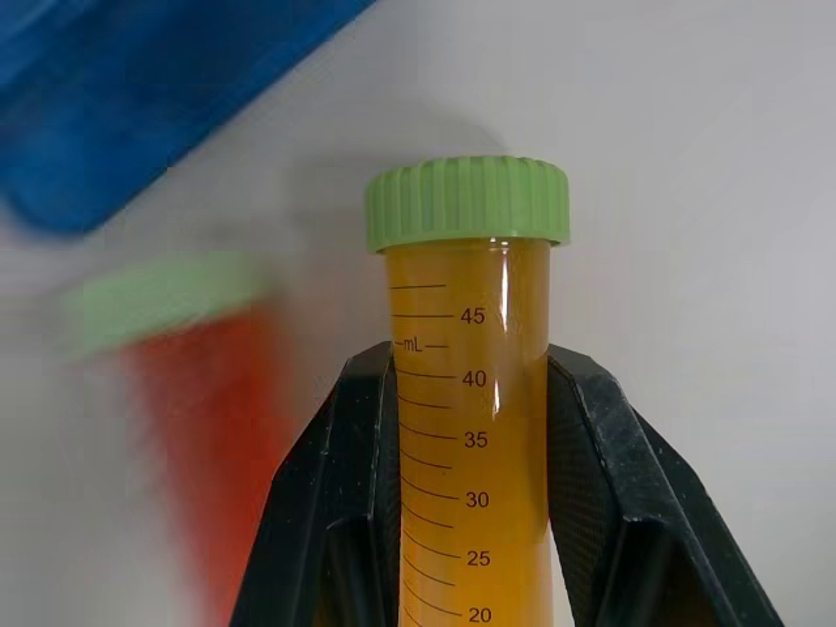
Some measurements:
What would the coordinates of the yellow tube be in the camera's reference frame (x right, y down, z forward), in millimeters?
[7, -2, 79]
